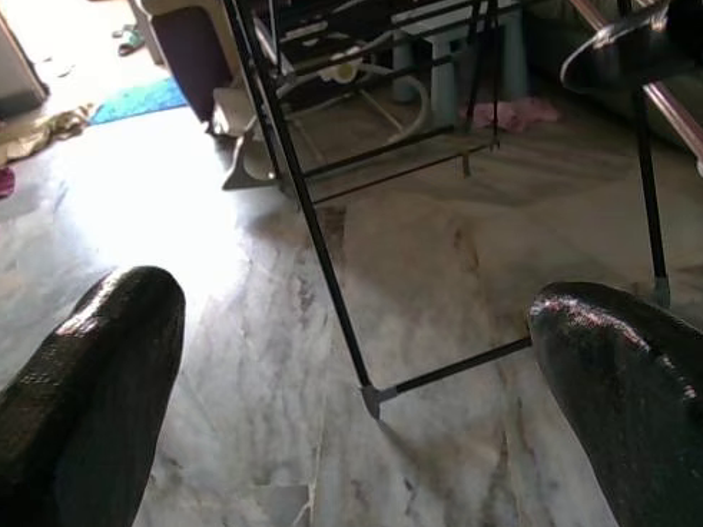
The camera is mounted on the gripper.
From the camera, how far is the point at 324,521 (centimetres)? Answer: 86.0 centimetres
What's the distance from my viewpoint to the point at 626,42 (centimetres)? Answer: 25.4 centimetres
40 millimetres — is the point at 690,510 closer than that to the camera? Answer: No
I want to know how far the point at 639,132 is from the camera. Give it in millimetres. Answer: 953 millimetres
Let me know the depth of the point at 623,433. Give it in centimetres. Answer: 7.9 centimetres
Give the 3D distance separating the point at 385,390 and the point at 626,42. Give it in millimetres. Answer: 774 millimetres
